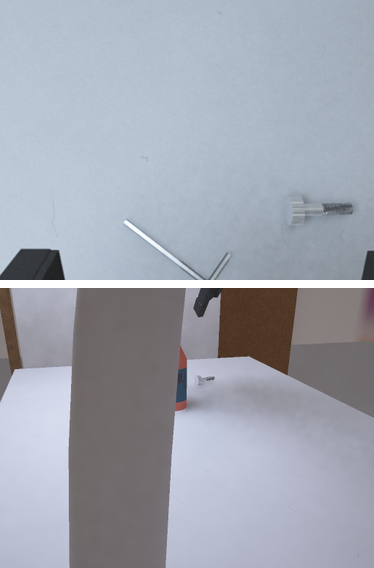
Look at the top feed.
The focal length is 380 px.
Taking depth into account, what's the distance between the bolt near column 300, row 210 and the hex key near column 178, row 260? Measure in centimeters. Tell me briefly.
The distance is about 8.3 cm.
So how far away from us is the hex key near column 178, row 260 in this picture? Measure in centimeters. Tell me briefly.
Close to 23.6 cm.
The spot at column 197, row 208 to the spot at column 16, row 153, how far? Measure in centimeters. Tell me briefly.
About 12.5 cm.
What's the depth of the bolt near column 300, row 210 in this frame? Measure in centimeters. Tell me briefly.
It's roughly 22.9 cm from the lens.
What's the depth of the spot at column 168, row 97 in this frame? Measure in centimeters. Tell me briefly.
The depth is 26.7 cm.
